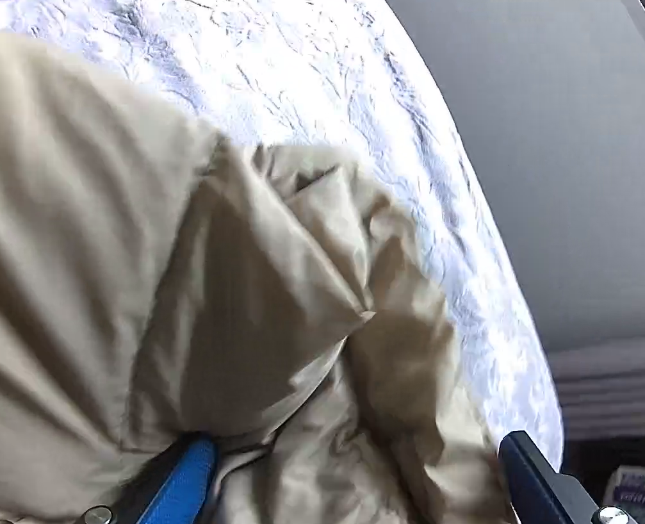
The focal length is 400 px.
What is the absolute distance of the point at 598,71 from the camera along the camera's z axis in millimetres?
556

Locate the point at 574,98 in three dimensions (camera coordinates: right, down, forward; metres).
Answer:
(0.472, -0.343, 0.606)

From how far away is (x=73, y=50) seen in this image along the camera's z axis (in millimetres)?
152

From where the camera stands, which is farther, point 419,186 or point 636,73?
point 636,73

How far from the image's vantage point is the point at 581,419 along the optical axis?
0.616 metres

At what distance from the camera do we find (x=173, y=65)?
184 mm

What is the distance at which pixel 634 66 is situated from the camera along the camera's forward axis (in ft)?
1.659

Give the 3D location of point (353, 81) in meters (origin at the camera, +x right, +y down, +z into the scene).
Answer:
(0.024, -0.161, 0.324)

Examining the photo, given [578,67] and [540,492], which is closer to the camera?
[540,492]

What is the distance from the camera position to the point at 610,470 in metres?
0.564

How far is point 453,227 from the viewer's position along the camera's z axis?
353mm

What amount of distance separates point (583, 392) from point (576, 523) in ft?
2.432

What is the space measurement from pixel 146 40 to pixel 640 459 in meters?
0.942

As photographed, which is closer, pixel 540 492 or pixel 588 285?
pixel 540 492

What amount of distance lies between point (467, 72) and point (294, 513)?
864 mm

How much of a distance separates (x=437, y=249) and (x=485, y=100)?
22.88 inches

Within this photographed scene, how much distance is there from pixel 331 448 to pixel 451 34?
881mm

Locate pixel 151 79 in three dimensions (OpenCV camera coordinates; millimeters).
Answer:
(-88, -96, 173)

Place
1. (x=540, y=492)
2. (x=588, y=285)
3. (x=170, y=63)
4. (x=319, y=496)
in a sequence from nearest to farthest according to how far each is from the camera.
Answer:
(x=540, y=492) < (x=319, y=496) < (x=170, y=63) < (x=588, y=285)

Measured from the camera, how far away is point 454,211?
0.362 m

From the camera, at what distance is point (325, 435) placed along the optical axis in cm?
10.7

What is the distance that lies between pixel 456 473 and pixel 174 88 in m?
0.209

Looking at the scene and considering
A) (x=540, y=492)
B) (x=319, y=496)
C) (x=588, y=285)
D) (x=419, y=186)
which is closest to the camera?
(x=540, y=492)
